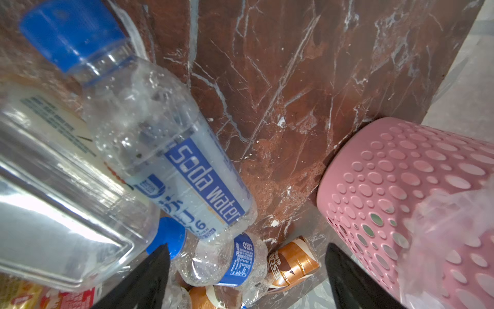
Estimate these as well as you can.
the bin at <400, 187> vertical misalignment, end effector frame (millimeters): down: 30
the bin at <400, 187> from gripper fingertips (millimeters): 200
